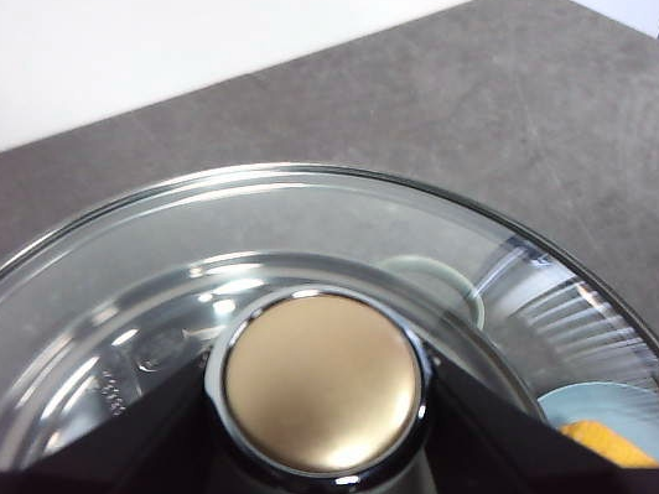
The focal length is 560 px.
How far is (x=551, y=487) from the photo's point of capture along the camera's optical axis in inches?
2.79

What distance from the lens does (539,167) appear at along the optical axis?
1.948 feet

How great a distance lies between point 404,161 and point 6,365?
481mm

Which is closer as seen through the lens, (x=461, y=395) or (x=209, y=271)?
(x=461, y=395)

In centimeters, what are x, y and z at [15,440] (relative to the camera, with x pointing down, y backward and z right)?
(5.2, -15.0, -8.4)

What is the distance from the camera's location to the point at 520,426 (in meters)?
0.091

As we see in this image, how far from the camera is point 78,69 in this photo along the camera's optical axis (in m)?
0.573

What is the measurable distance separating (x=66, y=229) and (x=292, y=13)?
23.12 inches

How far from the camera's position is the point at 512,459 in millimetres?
82

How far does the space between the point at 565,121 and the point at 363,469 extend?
651 mm

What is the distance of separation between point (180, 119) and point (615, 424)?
0.554m

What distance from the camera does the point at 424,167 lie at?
1.917ft

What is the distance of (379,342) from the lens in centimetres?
10.4

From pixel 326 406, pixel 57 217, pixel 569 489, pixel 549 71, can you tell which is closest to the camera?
pixel 569 489

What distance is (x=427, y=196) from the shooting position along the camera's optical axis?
0.646ft

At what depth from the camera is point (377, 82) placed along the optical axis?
69.6cm

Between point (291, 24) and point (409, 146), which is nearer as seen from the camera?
point (409, 146)

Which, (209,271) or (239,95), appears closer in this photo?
(209,271)

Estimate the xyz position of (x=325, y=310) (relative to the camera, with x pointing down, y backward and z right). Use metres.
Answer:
(0.012, -0.108, -0.001)

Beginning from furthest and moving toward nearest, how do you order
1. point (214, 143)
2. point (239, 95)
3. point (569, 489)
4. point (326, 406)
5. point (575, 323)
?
point (239, 95), point (214, 143), point (575, 323), point (326, 406), point (569, 489)

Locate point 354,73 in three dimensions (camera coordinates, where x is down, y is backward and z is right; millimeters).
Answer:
(-218, -708, 32)

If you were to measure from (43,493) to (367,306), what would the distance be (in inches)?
2.54

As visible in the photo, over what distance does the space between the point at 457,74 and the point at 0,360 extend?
2.177 ft
